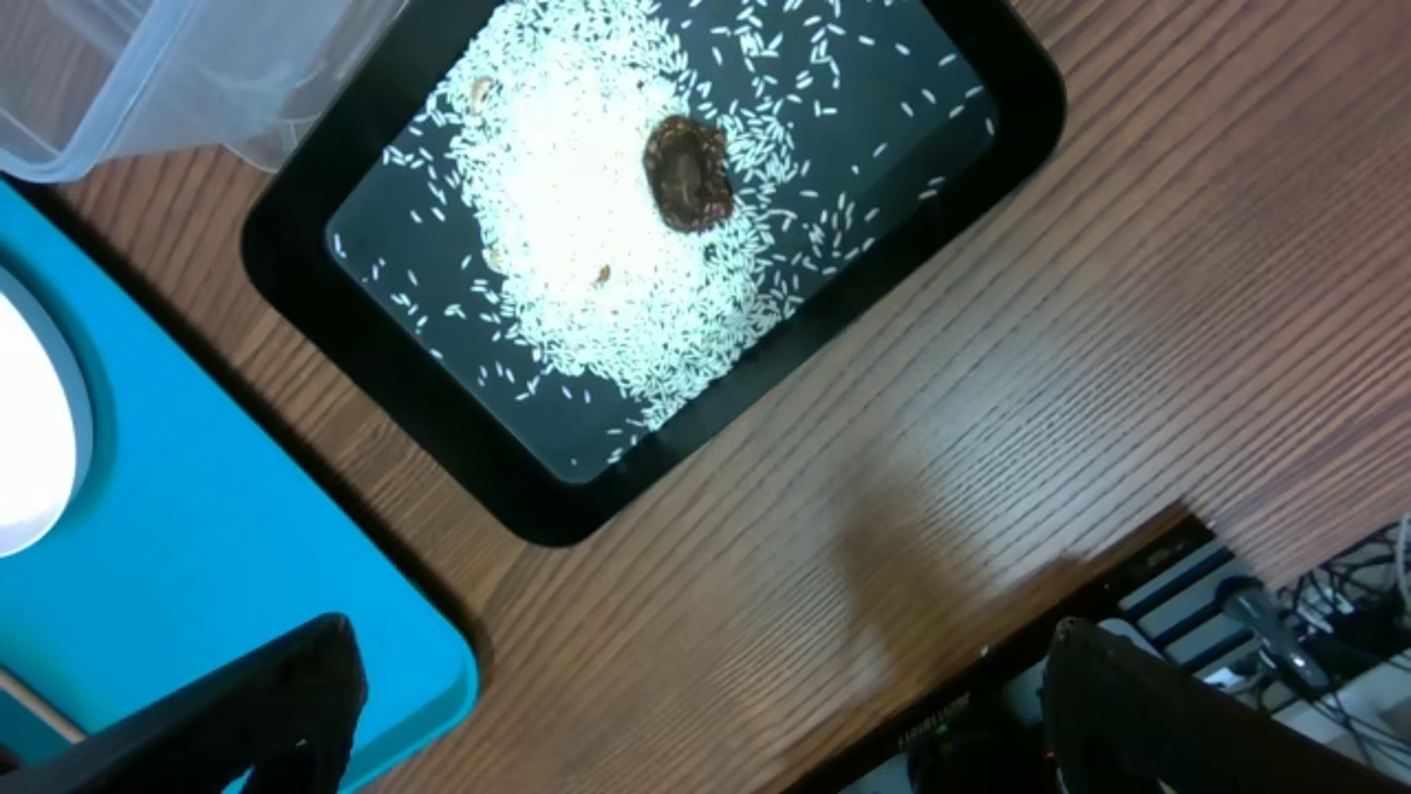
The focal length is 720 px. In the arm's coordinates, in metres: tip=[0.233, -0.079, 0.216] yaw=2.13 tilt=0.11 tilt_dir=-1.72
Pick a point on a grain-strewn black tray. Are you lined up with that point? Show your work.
Grain-strewn black tray: at (536, 453)
Where the gripper would land: (748, 293)
Gap right in the picture ≈ -0.099 m
Gap up in the picture ≈ -0.081 m
Picture right, in the arm's axes = (cos(yaw), sin(yaw)) = (cos(2.13), sin(2.13)) = (-0.531, 0.848)
Picture up, in the arm's axes = (-sin(yaw), cos(yaw)) = (-0.848, -0.531)
Move = gap right × picture right + gap up × picture up = -0.099 × (-0.531, 0.848) + (-0.081) × (-0.848, -0.531) = (0.121, -0.041) m
Goal = tip + move = (0.233, -0.079) + (0.121, -0.041) = (0.354, -0.120) m
Distance to move = √(0.121² + (-0.041)²) = 0.128 m
Lined up (within 0.02 m)? 0.128 ≥ 0.02, so no
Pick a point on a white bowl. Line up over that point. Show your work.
White bowl: at (47, 415)
Where the gripper would land: (748, 293)
Gap right in the picture ≈ -0.347 m
Gap up in the picture ≈ -0.068 m
Picture right, in the arm's axes = (cos(yaw), sin(yaw)) = (cos(2.13), sin(2.13)) = (-0.531, 0.848)
Picture up, in the arm's axes = (-sin(yaw), cos(yaw)) = (-0.848, -0.531)
Move = gap right × picture right + gap up × picture up = -0.347 × (-0.531, 0.848) + (-0.068) × (-0.848, -0.531) = (0.242, -0.258) m
Goal = tip + move = (0.233, -0.079) + (0.242, -0.258) = (0.475, -0.337) m
Distance to move = √(0.242² + (-0.258)²) = 0.354 m
Already lined up (within 0.02 m)? 0.354 ≥ 0.02, so no
